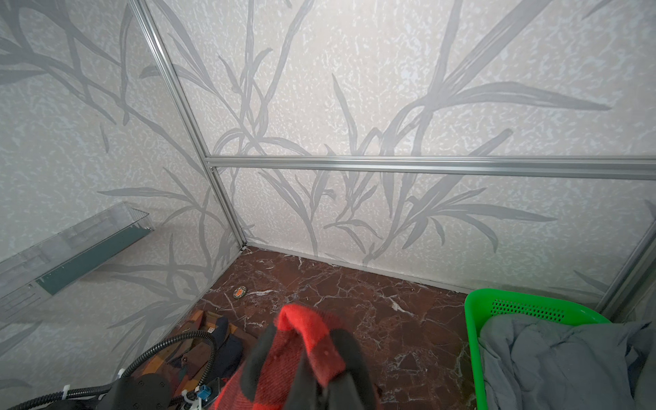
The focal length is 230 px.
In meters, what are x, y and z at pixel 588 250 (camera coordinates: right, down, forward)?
(0.614, 0.093, 0.525)

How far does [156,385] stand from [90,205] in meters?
0.547

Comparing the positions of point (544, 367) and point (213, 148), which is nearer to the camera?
point (544, 367)

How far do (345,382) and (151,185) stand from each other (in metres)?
0.894

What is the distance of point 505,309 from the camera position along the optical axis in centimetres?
56.4

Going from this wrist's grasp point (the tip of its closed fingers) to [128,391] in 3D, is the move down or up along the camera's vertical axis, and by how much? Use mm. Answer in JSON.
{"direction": "down", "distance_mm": 177}

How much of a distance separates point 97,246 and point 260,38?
2.143ft

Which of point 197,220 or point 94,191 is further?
point 197,220

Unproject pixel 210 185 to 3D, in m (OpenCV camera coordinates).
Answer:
(-0.448, -0.083, 0.946)

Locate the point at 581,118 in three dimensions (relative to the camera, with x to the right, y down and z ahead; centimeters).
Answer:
(47.7, -15.1, 42.0)

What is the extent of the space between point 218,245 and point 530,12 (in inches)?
43.62

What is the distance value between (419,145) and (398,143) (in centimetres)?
5.0

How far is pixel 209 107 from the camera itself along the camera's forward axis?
78.1cm

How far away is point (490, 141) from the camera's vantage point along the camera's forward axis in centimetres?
49.8

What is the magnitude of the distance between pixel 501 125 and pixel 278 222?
0.752 metres

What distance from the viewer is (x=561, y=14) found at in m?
0.369

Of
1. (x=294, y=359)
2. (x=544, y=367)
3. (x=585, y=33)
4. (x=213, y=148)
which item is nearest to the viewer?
(x=294, y=359)

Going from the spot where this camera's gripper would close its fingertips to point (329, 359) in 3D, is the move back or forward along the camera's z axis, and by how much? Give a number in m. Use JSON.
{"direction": "back", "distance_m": 0.021}

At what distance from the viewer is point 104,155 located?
64.2 centimetres

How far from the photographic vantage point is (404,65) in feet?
1.620

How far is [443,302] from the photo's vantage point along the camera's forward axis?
67.1 centimetres

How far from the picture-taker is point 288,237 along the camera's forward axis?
968 mm

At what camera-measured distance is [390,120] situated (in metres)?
0.565

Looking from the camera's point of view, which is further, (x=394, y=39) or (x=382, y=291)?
(x=382, y=291)

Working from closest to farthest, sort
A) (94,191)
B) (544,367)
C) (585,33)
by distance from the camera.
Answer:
(585,33) < (544,367) < (94,191)

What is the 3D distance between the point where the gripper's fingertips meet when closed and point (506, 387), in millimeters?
549

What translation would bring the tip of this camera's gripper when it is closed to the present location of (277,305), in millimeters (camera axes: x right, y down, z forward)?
(-137, 258, 674)
